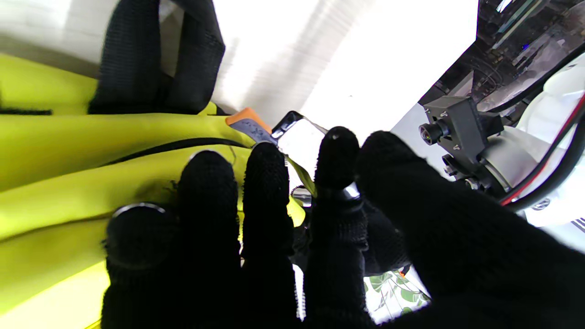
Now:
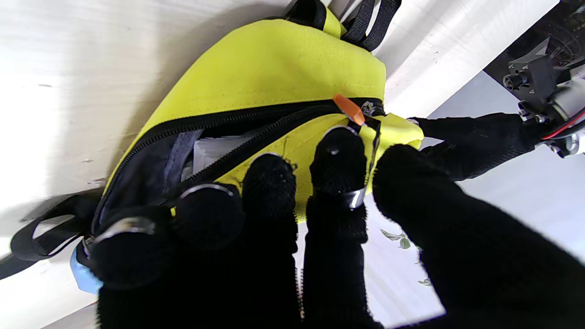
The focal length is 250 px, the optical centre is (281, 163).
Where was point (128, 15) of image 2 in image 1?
out of view
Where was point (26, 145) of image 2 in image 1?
out of view
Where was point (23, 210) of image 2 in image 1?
out of view
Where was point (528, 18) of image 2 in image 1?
[448, 54]
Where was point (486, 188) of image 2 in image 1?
hidden
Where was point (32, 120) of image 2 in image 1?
out of view
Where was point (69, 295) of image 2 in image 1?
out of view
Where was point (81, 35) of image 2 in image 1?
out of view
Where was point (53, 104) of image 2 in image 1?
out of view
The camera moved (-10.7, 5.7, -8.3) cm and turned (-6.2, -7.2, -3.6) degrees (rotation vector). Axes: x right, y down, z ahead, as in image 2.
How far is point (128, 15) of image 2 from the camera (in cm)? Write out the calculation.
Same point in image 1: out of view, so can't triangulate
Depth: about 10.9 cm
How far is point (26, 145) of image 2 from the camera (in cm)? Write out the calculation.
Same point in image 1: out of view, so can't triangulate
Depth: about 12.9 cm
